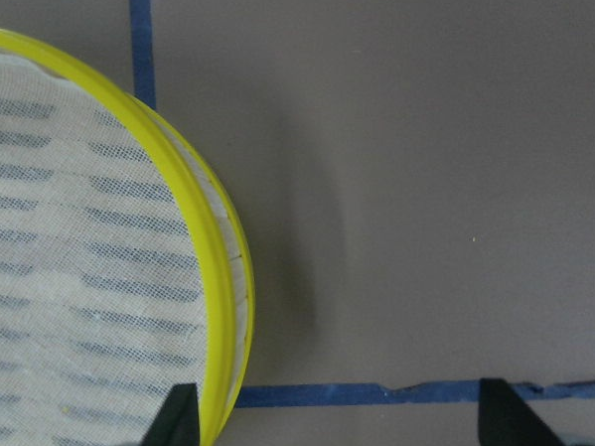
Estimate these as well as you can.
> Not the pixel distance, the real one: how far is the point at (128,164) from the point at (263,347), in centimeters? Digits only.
10.1
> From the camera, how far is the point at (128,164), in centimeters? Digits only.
19.0
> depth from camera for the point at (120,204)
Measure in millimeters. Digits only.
192
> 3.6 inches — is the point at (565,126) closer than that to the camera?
no
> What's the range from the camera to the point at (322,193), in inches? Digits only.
8.4
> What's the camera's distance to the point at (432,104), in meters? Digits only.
0.211
